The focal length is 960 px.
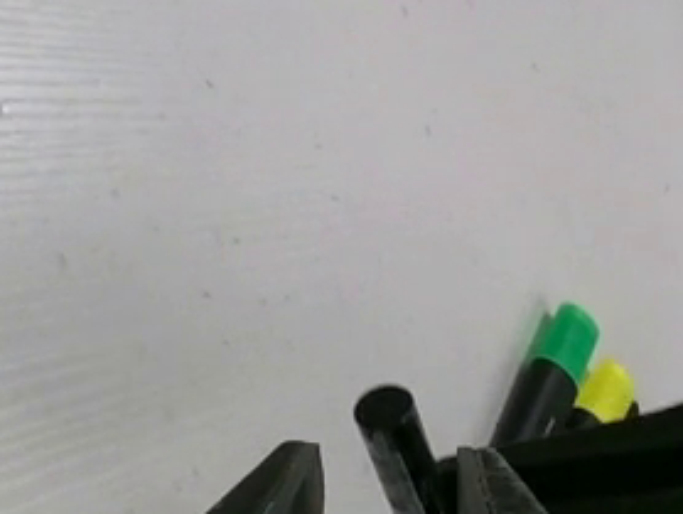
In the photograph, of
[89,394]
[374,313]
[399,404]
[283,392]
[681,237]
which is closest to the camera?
[399,404]

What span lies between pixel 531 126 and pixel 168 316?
0.685ft

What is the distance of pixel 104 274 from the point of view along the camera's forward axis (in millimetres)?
261

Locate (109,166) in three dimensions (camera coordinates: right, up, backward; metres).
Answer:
(-0.062, 0.024, -0.268)

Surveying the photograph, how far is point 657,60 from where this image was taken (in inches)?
20.31

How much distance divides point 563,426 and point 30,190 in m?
0.227

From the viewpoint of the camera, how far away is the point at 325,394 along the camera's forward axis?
0.309 m

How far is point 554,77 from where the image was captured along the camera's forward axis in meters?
0.438

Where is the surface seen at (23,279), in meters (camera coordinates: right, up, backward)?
(-0.078, -0.006, -0.245)

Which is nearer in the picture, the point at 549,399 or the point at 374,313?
the point at 374,313

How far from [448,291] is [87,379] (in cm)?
15.4

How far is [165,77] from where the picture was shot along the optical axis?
0.286 m

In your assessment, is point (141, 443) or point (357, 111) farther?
point (357, 111)

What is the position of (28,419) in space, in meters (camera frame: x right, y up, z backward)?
(-0.076, -0.040, -0.239)

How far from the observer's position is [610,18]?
48.5cm

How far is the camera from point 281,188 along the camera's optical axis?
1.017 feet

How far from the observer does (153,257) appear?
0.895 ft

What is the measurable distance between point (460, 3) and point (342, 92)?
0.087m

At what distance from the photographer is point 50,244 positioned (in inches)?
9.90

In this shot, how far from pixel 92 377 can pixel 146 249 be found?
1.55 inches

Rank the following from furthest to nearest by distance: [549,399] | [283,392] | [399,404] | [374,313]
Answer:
[549,399], [374,313], [283,392], [399,404]

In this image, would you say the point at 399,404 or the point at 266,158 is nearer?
the point at 399,404

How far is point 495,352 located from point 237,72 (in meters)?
0.149
